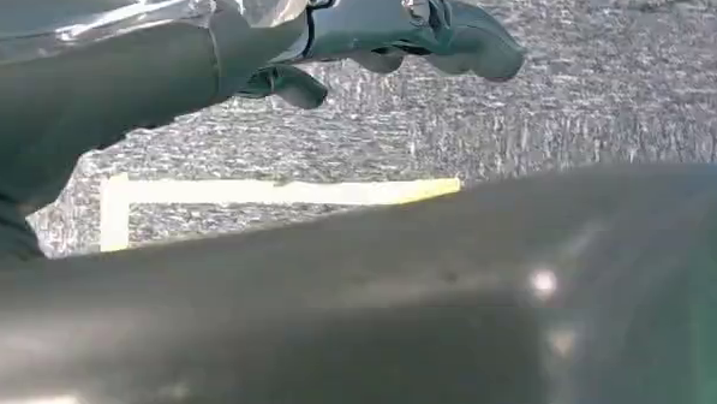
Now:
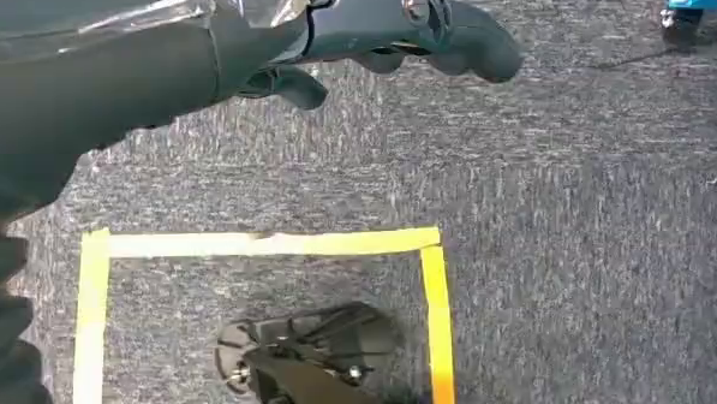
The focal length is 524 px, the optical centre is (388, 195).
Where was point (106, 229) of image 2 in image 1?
[124, 174]
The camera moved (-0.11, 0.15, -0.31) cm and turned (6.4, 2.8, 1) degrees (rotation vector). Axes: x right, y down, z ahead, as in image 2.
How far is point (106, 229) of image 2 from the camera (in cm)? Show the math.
Match in image 1: (124, 174)
Lens distortion: small
Without the rotation = (124, 174) rotated by (-6.4, -2.8, -1) degrees = (91, 238)
Parallax in x = 91 - 106 = -15 px
Pixels from centre = 91 - 388 = -297 px
Depth = (focal length * move right - pixels from centre * move ahead) / parallax = (524 * (-0.11) - (-297) * (-0.31)) / (-15) = (-57.64 - 92.07) / (-15) = -149.71 / (-15) = 10.0 cm
